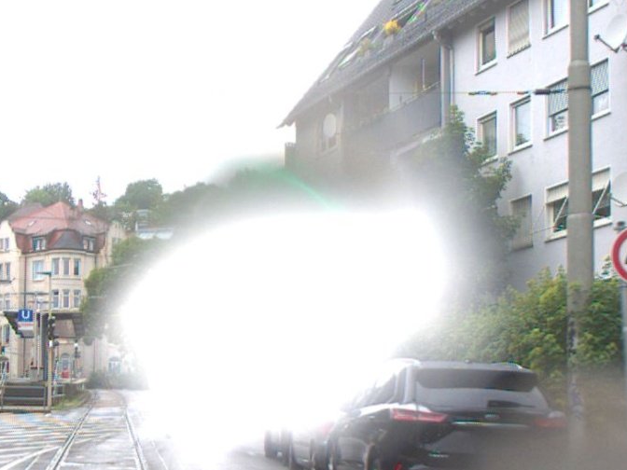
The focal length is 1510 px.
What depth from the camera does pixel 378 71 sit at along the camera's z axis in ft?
177

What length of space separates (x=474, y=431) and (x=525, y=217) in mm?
30377

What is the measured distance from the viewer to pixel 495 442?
571 inches

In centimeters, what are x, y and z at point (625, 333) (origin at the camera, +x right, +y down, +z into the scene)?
(467, 143, 2333)

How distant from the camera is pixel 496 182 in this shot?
43.9 m

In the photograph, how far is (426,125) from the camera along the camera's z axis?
50049mm

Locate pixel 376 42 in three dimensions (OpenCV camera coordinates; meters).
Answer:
(2.26, -6.73, 56.77)

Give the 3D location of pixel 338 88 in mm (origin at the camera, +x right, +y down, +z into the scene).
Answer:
(851, -5160, 56643)

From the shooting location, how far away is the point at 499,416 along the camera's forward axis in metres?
14.6

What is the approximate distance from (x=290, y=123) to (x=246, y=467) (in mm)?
37550

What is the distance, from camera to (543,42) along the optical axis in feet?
145

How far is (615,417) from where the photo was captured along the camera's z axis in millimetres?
23151

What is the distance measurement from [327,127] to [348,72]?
2.03 m

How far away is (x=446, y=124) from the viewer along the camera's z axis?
48.7 m

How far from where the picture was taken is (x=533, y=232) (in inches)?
1725
